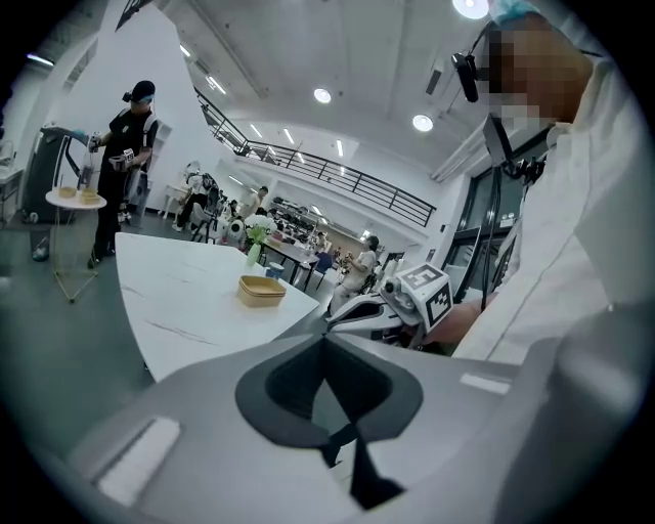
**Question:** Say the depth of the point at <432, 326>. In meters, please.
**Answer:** ~0.19 meters

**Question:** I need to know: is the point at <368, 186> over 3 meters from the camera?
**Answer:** Yes

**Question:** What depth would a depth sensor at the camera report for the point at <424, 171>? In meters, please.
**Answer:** ~4.17 meters

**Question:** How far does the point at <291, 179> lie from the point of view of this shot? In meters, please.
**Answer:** ~4.54 meters

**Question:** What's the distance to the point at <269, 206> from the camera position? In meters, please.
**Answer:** ~4.63 meters

